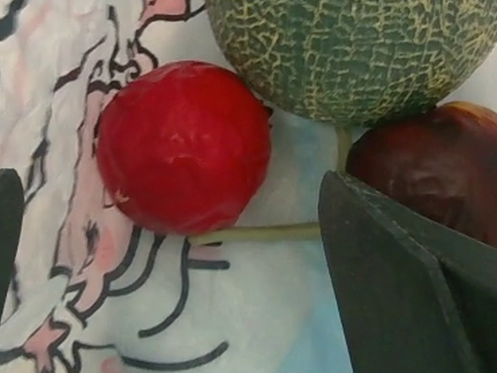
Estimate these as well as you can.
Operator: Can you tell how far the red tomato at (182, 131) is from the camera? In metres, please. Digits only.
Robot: 0.228
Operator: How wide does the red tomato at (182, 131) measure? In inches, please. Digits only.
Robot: 2.8
